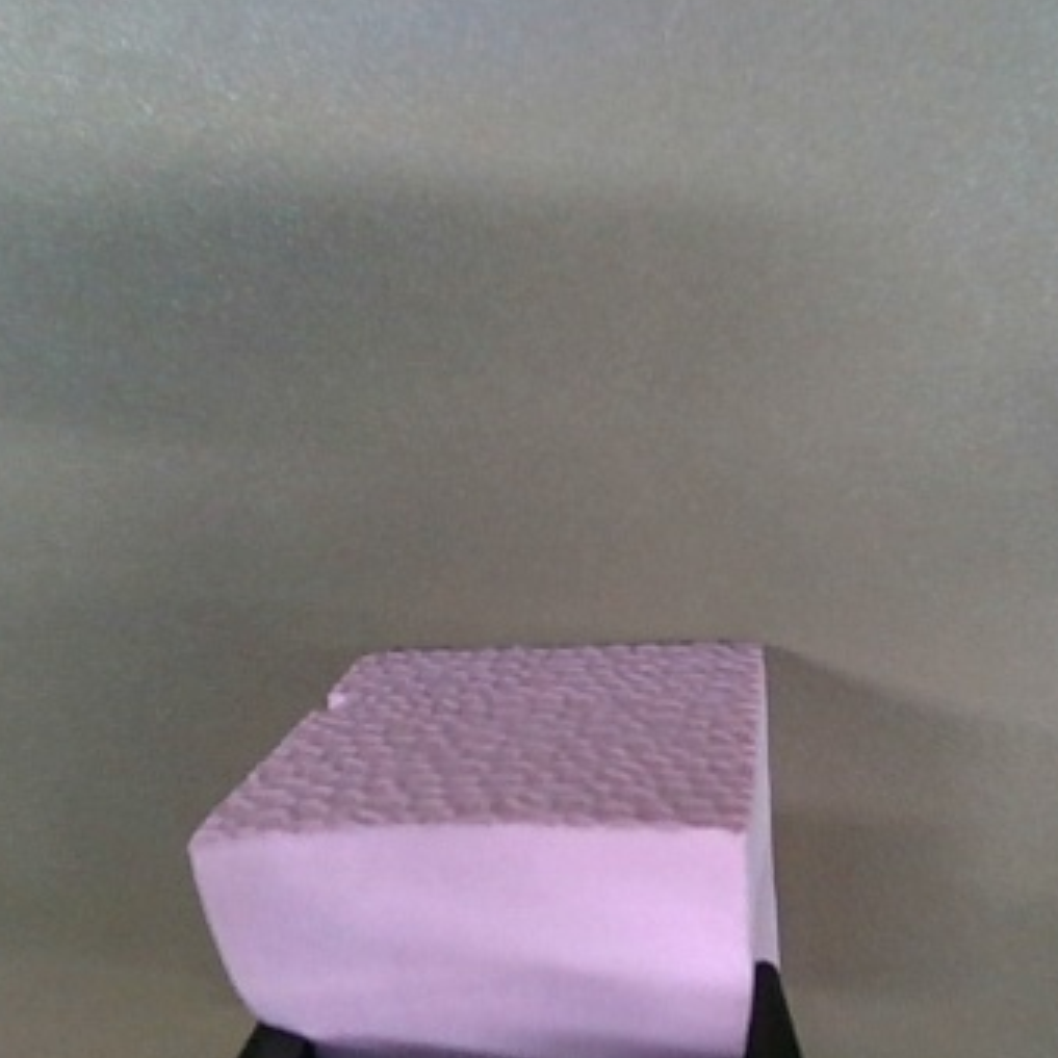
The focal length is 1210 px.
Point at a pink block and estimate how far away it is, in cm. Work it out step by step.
Pixel: (491, 878)
Endpoints: (242, 993), (751, 978)
Span in pixels = √((751 − 242)² + (993 − 978)²) = 509 px
Actual span ≈ 5.5 cm
Distance from the camera = focal length × actual span / span in pixels = 1210 × 5.5 / 509 = 13.1 cm
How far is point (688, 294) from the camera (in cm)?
16.0
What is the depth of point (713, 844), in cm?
11.8
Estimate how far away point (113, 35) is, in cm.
16.2
